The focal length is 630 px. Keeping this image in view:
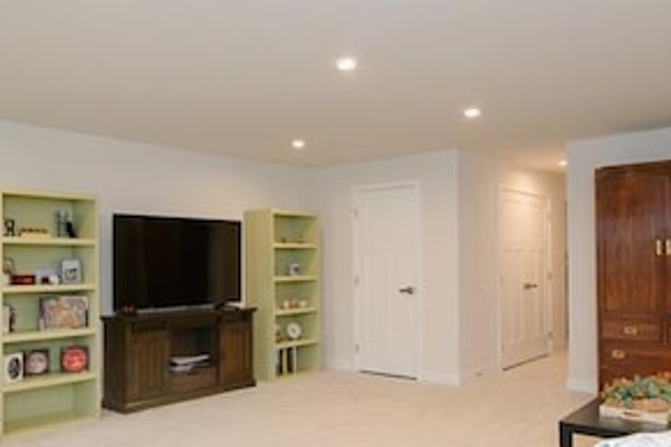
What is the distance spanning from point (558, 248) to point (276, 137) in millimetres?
4827

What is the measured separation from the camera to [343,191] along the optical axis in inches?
293

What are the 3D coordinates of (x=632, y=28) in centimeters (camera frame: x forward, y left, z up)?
(321, -143, 94)

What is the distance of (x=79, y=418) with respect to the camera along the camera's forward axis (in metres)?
4.92

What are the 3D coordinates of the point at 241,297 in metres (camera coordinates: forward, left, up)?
(6.59, 1.01, -0.79)

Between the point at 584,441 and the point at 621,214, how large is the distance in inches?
74.8

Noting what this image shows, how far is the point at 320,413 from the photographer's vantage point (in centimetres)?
514

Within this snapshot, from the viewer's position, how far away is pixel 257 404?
5472 mm

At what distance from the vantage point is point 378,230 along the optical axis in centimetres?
713

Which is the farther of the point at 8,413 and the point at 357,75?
the point at 8,413

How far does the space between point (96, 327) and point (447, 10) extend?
12.3ft

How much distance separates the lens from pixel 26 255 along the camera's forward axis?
16.4ft

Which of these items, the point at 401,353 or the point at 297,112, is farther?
the point at 401,353

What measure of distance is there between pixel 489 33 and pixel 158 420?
3.71 metres

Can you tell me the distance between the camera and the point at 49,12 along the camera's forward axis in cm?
281

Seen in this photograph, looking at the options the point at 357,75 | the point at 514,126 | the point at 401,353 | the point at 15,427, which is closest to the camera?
the point at 357,75

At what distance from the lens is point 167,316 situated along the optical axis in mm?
5414

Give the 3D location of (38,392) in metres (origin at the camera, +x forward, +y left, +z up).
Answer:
(5.04, 2.48, -1.40)

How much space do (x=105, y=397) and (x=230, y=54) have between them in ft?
11.2

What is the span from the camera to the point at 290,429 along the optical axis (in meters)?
4.63

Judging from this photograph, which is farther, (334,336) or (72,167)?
(334,336)

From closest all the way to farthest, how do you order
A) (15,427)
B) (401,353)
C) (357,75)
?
(357,75) → (15,427) → (401,353)

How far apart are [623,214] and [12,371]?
4933 mm
